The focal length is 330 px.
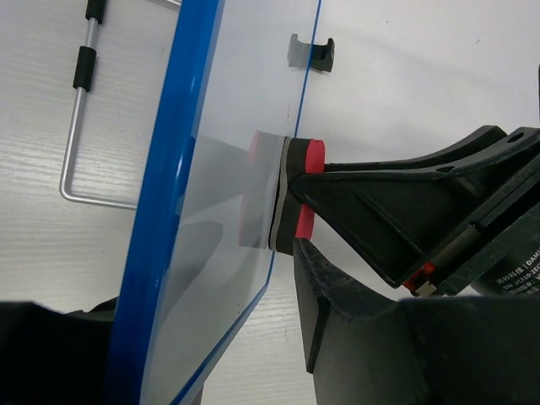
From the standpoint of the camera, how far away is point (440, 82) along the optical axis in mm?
345

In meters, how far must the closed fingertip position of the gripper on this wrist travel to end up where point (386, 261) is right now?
0.076

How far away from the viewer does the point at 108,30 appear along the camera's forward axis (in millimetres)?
222

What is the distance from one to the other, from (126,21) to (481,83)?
0.368m

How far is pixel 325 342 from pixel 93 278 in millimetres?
202

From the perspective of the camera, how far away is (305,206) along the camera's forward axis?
7.54 inches

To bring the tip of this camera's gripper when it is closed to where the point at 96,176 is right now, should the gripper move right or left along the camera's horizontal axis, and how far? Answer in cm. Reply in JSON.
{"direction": "left", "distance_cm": 11.2}

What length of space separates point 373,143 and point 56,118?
0.254 metres

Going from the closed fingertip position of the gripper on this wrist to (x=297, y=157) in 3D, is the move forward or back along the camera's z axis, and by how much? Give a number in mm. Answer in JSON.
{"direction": "forward", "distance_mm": 36}

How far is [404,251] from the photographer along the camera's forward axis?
17.7cm

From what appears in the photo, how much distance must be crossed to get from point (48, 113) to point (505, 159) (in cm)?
26.2

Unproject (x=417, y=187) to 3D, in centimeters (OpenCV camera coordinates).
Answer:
(7.4, -1.0, 16.9)

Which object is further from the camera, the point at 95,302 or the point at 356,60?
the point at 356,60

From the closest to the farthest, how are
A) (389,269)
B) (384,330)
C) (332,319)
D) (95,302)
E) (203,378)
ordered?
(384,330)
(332,319)
(203,378)
(389,269)
(95,302)

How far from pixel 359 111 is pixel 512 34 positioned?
0.253 m

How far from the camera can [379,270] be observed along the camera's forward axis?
178 mm

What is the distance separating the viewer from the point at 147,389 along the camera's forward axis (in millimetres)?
62

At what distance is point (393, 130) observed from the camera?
0.320 meters

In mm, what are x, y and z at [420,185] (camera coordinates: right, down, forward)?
(76, -11, 168)

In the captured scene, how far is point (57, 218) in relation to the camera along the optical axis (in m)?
0.211

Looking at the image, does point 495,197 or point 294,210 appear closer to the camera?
point 495,197

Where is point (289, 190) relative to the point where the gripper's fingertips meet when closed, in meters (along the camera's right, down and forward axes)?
(0.016, -0.026, 0.040)

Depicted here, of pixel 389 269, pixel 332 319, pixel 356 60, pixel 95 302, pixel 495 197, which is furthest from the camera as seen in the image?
pixel 356 60

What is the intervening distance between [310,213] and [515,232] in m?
0.102

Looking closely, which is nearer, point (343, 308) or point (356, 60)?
point (343, 308)

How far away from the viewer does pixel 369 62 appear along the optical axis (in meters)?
0.308

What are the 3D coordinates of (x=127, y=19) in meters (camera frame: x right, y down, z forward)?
(-0.101, -0.130, 0.227)
